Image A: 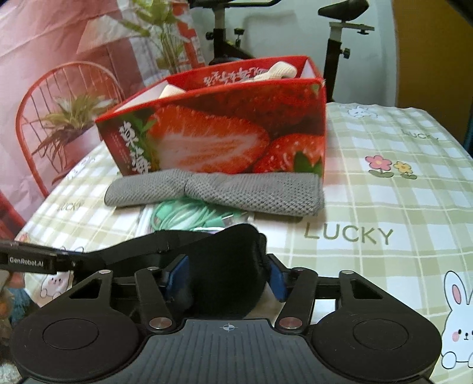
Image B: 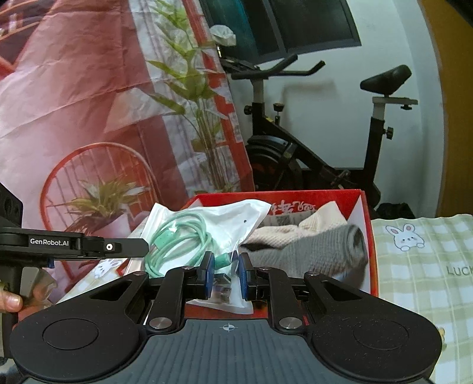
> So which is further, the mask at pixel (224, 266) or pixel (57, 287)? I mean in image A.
Looks like pixel (57, 287).
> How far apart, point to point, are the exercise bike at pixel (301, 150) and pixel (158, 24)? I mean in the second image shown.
Approximately 86.8 centimetres.
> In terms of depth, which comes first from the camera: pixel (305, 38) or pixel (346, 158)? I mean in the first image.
Should be pixel (346, 158).
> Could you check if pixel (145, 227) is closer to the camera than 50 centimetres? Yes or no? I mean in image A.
yes
